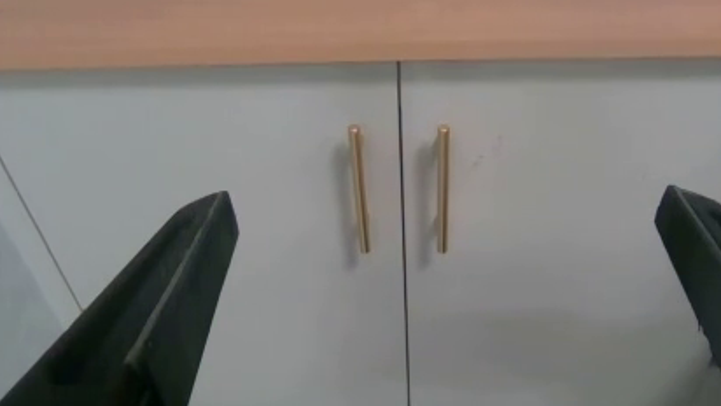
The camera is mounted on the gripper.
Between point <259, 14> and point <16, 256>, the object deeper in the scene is point <16, 256>.
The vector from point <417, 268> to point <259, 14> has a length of 31.6 cm.
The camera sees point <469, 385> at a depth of 79.0 cm.
